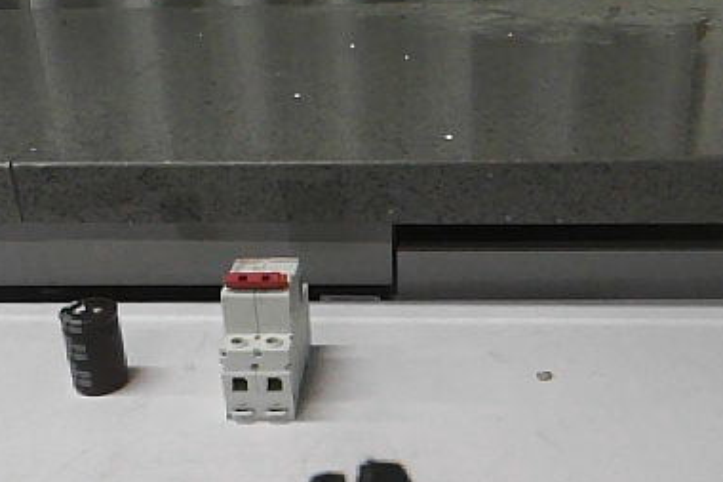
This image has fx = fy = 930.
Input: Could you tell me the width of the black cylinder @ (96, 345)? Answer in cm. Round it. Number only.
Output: 3
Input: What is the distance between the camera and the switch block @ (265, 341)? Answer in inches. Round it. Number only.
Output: 18
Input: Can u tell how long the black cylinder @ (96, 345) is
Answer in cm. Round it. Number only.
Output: 5
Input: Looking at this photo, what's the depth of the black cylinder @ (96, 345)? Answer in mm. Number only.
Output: 498
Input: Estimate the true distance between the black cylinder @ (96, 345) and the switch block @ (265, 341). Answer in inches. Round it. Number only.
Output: 4
